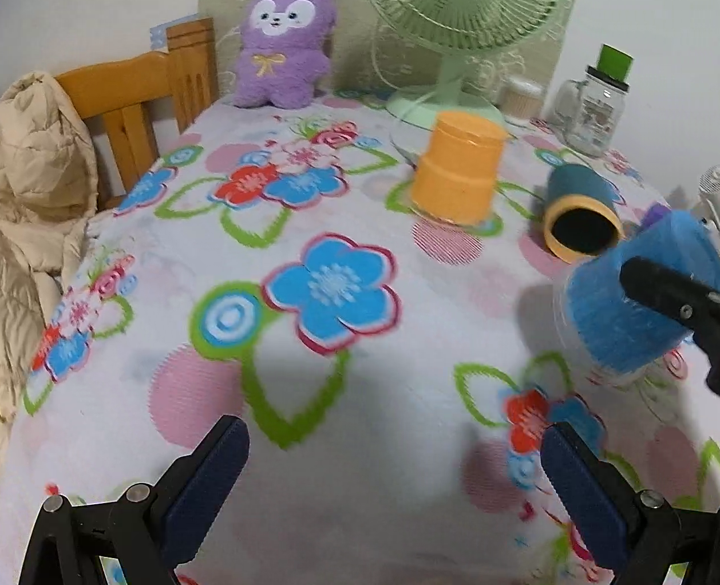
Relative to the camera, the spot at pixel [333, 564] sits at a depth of 11.6 cm.
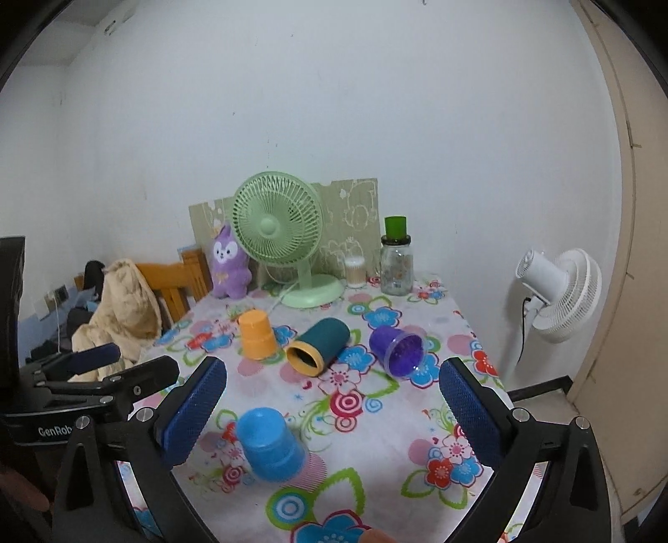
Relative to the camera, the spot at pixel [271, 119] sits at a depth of 60.5 cm.
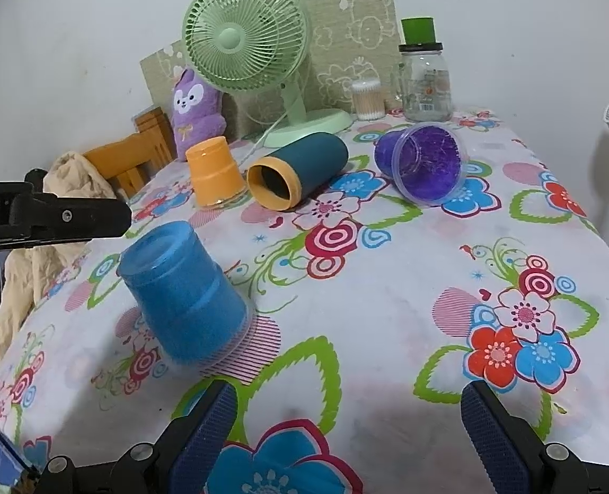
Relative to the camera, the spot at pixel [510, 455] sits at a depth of 5.9 cm.
